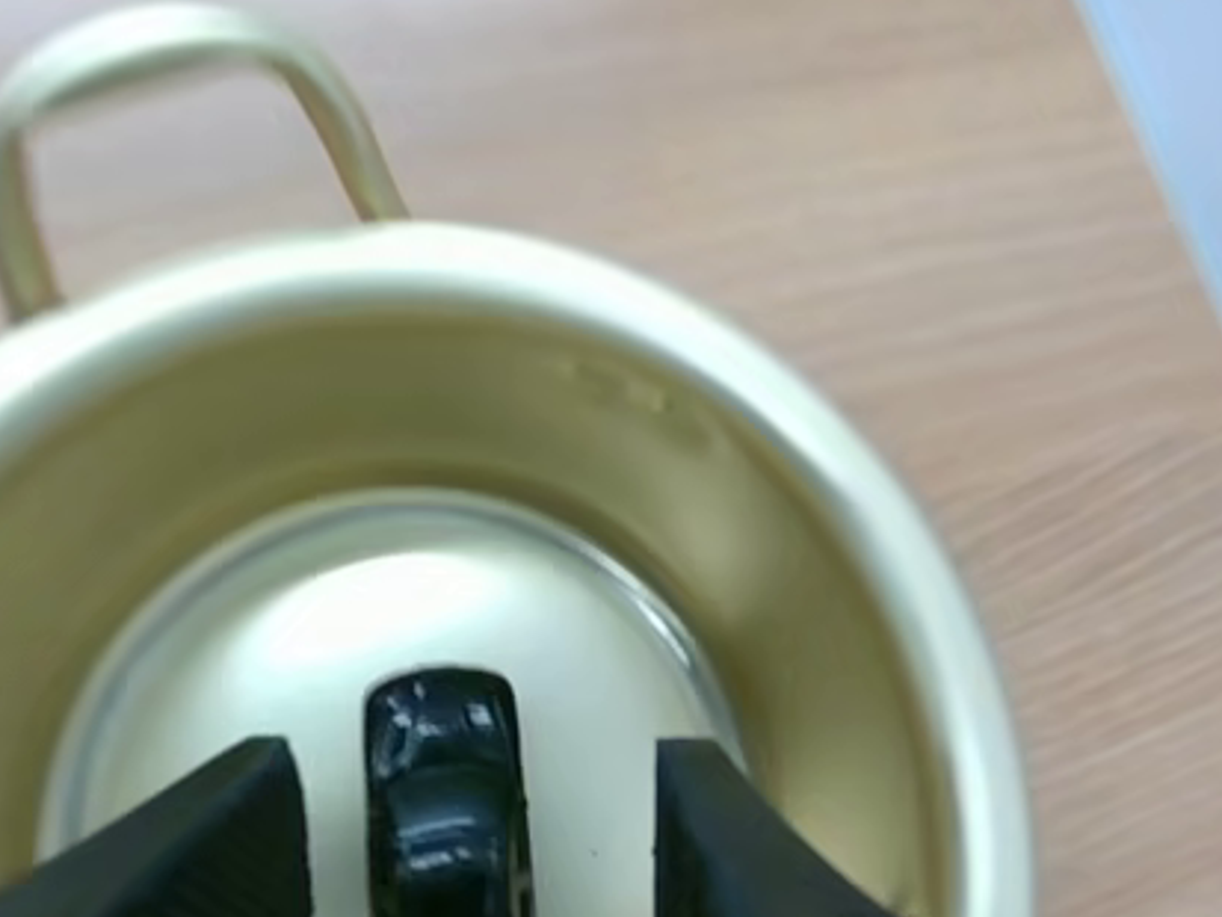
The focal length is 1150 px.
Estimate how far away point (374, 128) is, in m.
0.250
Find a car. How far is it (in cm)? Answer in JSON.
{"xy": [445, 871], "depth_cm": 16.5}
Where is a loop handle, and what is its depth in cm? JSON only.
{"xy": [158, 39], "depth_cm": 24.7}
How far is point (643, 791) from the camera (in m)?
0.213
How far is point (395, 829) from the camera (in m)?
0.167
